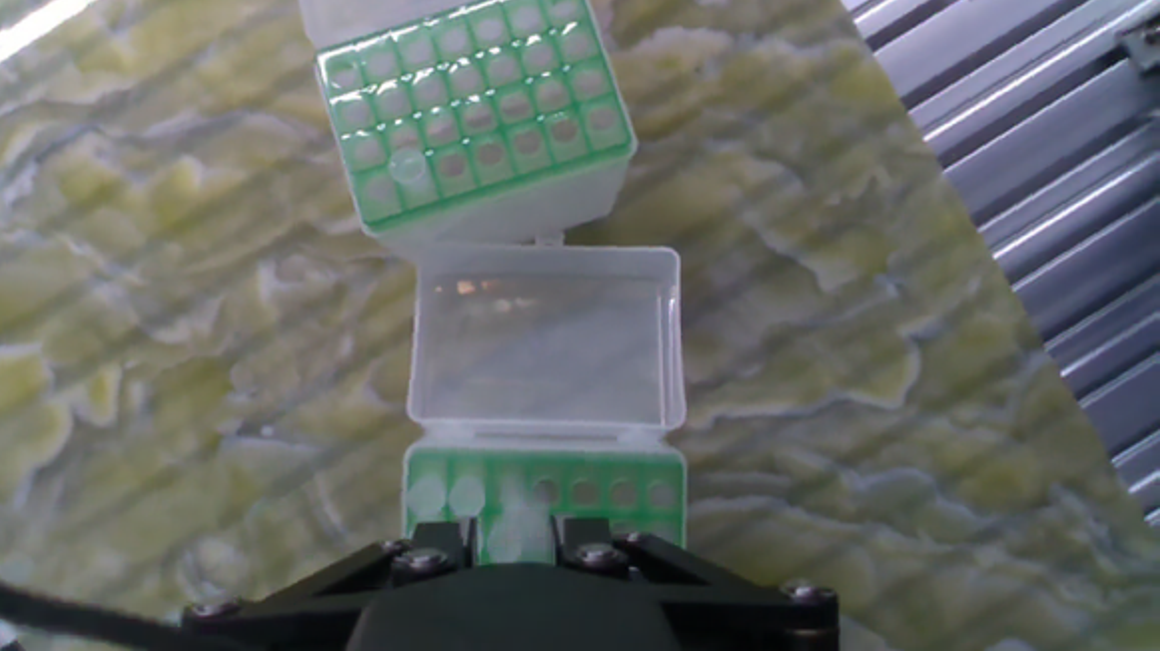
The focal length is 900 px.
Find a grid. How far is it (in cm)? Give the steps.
Location: (474, 100)
Endpoints: (340, 146), (607, 64)
Apparent size = sqrt((607 - 340)^2 + (146 - 64)^2) = 279 px
Physical size: about 12.2 cm
Distance from the camera = focal length * physical size / apparent size = 900 * 12.2 / 279 = 39.4 cm
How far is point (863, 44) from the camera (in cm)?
53.0
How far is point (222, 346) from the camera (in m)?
0.529
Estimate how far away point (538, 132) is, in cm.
39.2
